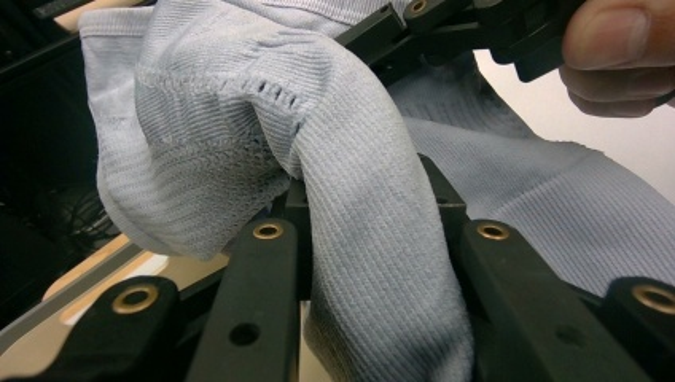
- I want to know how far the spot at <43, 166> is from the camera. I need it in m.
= 1.473
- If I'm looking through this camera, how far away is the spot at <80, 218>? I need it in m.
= 1.593
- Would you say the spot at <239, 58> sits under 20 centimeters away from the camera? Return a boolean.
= true
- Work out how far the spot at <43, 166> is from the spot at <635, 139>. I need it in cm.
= 192.6
